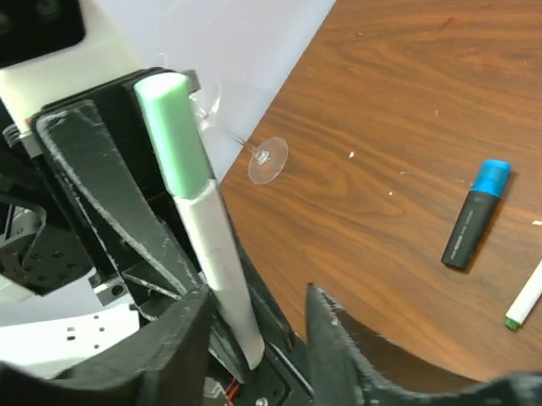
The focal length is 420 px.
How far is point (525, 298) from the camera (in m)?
0.335
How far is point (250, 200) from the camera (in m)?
0.639
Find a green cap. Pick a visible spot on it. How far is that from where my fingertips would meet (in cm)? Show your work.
Where the fingertips would meet: at (257, 294), depth: about 14.9 cm
Green cap: at (162, 92), depth: about 9.4 cm
Forward = object depth - fingertip depth = 9.4 - 14.9 = -5.5 cm
Right of the fingertips: about -2.1 cm
Down from the fingertips: about -5.2 cm
Total distance = sqrt(forward^2 + right^2 + down^2) = sqrt((-5.5)^2 + (-2.1)^2 + (-5.2)^2) = 7.9 cm
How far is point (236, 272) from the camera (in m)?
0.141
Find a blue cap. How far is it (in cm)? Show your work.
Location: (494, 172)
Opposite edges: (485, 192), (499, 161)
Span in pixels = sqrt((499 - 485)^2 + (192 - 161)^2) = 34 px
Real span: about 3.1 cm
Depth = focal length * real span / span in pixels = 420 * 3.1 / 34 = 38.3 cm
